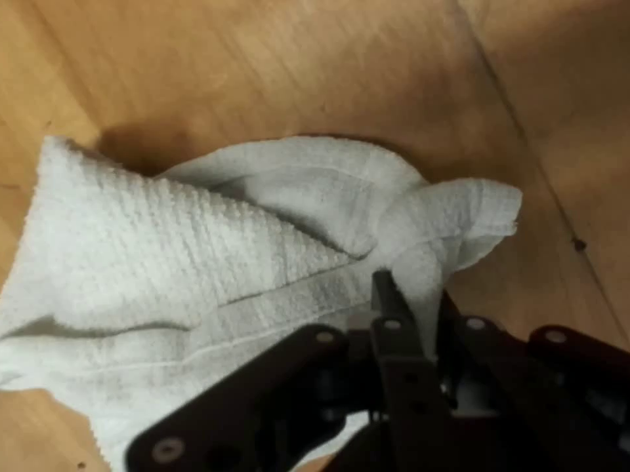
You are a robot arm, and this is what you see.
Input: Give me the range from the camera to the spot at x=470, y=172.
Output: approximately 7.4in
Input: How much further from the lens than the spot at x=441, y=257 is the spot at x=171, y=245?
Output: approximately 1.2in
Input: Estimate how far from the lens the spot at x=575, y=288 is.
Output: approximately 7.7in
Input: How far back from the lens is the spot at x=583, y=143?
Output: approximately 7.0in
